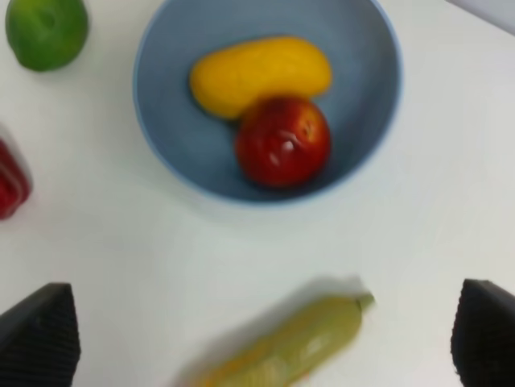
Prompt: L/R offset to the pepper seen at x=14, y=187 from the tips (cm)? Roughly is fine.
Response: left: 20

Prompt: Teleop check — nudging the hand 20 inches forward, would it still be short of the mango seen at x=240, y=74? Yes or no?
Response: no

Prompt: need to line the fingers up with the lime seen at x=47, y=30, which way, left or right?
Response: left

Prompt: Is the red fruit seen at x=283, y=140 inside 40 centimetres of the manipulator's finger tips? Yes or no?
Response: yes

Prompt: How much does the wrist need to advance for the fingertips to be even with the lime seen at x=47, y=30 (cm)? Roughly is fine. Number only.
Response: 31

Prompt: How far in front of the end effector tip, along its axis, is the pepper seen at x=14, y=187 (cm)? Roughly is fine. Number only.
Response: 27

